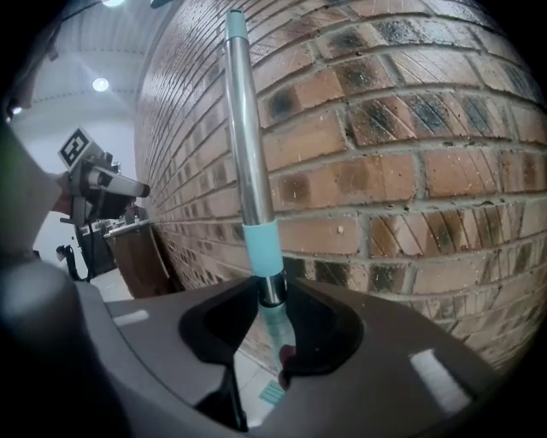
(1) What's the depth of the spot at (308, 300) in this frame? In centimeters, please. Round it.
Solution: 7 centimeters
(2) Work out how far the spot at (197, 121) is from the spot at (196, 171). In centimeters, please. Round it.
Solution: 13 centimeters
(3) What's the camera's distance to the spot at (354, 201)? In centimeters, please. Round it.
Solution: 13 centimeters
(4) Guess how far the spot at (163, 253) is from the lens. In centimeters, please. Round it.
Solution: 111 centimeters
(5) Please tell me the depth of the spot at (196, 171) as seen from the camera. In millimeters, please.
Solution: 296 millimeters
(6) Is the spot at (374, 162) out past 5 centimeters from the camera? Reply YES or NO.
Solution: YES
